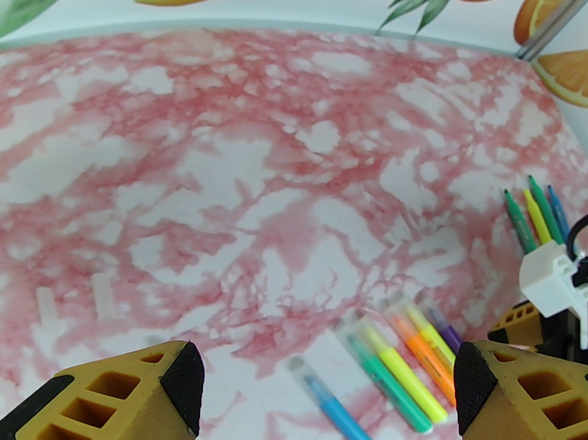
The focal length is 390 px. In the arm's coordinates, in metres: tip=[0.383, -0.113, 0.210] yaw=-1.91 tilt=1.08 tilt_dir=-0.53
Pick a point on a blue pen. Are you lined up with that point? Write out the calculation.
Blue pen: pixel (304, 373)
Where the gripper would land if it went straight down: (218, 376)
Offset right in the image ≈ 0.069 m
Offset up in the image ≈ 0.006 m
Image right, in the arm's axes = (cos(yaw), sin(yaw)) = (cos(-1.91), sin(-1.91)) = (-0.333, -0.943)
Image up, in the arm's axes = (-sin(yaw), cos(yaw)) = (0.943, -0.333)
Move = offset right × image right + offset up × image up = 0.069 × (-0.333, -0.943) + 0.006 × (0.943, -0.333) = (-0.017, -0.067) m
New position = tip + move = (0.383, -0.113) + (-0.017, -0.067) = (0.366, -0.180) m
Length of the move = √((-0.017)² + (-0.067)²) = 0.069 m
Lined up (within 0.02 m)? 0.069 ≥ 0.02, so no
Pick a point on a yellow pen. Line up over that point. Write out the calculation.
Yellow pen: pixel (367, 329)
Where the gripper would land if it went straight down: (218, 376)
Offset right in the image ≈ 0.123 m
Offset up in the image ≈ 0.045 m
Image right, in the arm's axes = (cos(yaw), sin(yaw)) = (cos(-1.91), sin(-1.91)) = (-0.333, -0.943)
Image up, in the arm's axes = (-sin(yaw), cos(yaw)) = (0.943, -0.333)
Move = offset right × image right + offset up × image up = 0.123 × (-0.333, -0.943) + 0.045 × (0.943, -0.333) = (0.001, -0.131) m
New position = tip + move = (0.383, -0.113) + (0.001, -0.131) = (0.384, -0.244) m
Length of the move = √(0.001² + (-0.131)²) = 0.131 m
Lined up before moving (within 0.02 m)? 0.131 ≥ 0.02, so no
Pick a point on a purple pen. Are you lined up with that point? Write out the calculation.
Purple pen: pixel (433, 313)
Where the gripper would land if it went straight down: (218, 376)
Offset right in the image ≈ 0.197 m
Offset up in the image ≈ 0.061 m
Image right, in the arm's axes = (cos(yaw), sin(yaw)) = (cos(-1.91), sin(-1.91)) = (-0.333, -0.943)
Image up, in the arm's axes = (-sin(yaw), cos(yaw)) = (0.943, -0.333)
Move = offset right × image right + offset up × image up = 0.197 × (-0.333, -0.943) + 0.061 × (0.943, -0.333) = (-0.008, -0.206) m
New position = tip + move = (0.383, -0.113) + (-0.008, -0.206) = (0.375, -0.319) m
Length of the move = √((-0.008)² + (-0.206)²) = 0.206 m
Lined up (within 0.02 m)? 0.206 ≥ 0.02, so no
